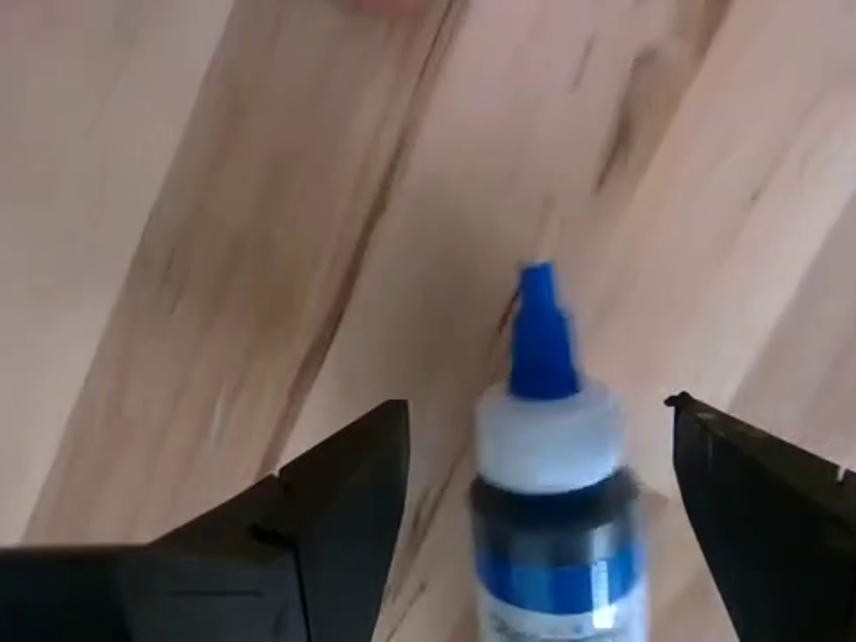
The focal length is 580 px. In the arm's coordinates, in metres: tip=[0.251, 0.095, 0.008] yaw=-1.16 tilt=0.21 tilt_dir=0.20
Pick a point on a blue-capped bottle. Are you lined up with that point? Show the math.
Blue-capped bottle: at (557, 525)
Going straight down, the gripper lands at: (548, 420)
Offset right in the image ≈ 0.001 m
Offset up in the image ≈ -0.016 m
Image right, in the arm's axes = (cos(yaw), sin(yaw)) = (cos(-1.16), sin(-1.16)) = (0.399, -0.917)
Image up, in the arm's axes = (-sin(yaw), cos(yaw)) = (0.917, 0.399)
Move = offset right * image right + offset up * image up = 0.001 * (0.399, -0.917) + (-0.016) * (0.917, 0.399) = (-0.014, -0.007) m
Target = tip + move = (0.251, 0.095) + (-0.014, -0.007) = (0.237, 0.088) m
Distance to move = sqrt((-0.014)^2 + (-0.007)^2) = 0.016 m
Lined up (within 0.02 m)? 0.016 < 0.02, so yes
